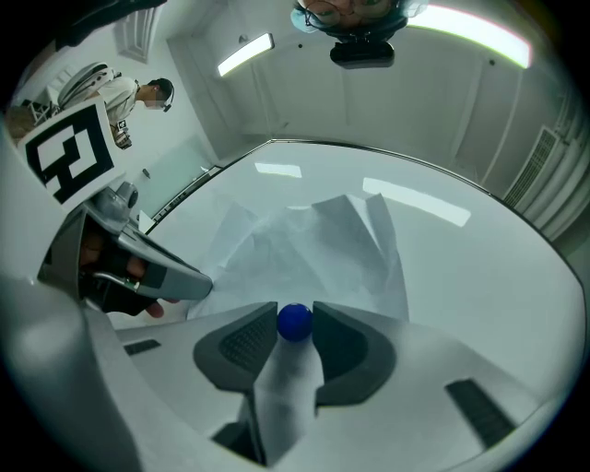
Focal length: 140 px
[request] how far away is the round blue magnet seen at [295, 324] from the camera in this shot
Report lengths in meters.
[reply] 0.105 meters from the camera.
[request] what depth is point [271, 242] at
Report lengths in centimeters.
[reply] Around 14.6 centimeters.
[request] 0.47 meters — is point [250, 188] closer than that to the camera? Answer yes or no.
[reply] Yes
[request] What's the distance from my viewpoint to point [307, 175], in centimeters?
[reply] Roughly 23.7 centimeters.
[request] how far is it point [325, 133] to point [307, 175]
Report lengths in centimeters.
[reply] About 231.5 centimeters, straight-line.
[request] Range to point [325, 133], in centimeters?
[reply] Estimated at 192.5 centimeters.
